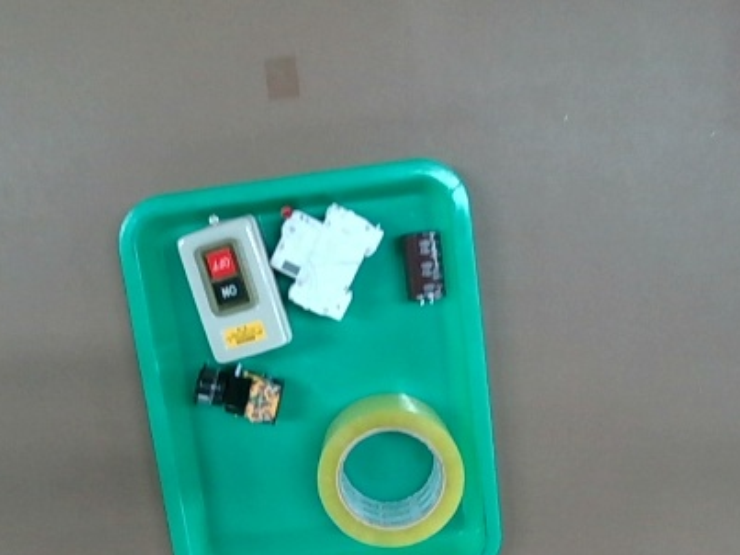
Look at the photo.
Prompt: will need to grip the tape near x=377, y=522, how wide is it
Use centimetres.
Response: 10.8

